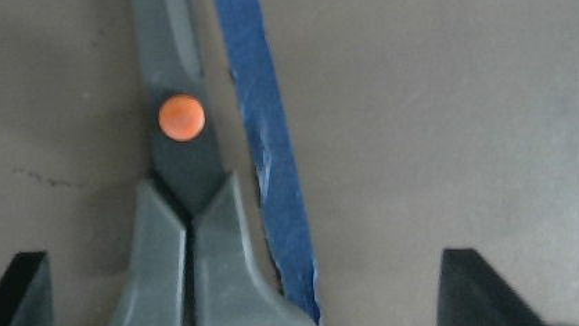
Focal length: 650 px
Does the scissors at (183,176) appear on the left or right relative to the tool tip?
left

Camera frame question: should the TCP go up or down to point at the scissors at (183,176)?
up

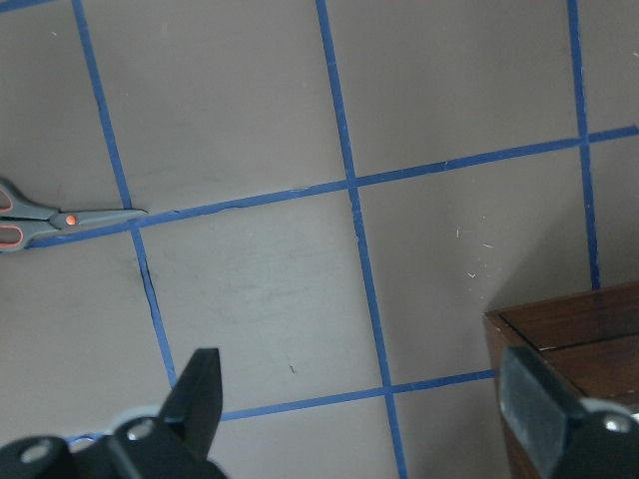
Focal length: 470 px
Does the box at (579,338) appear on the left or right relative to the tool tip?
right

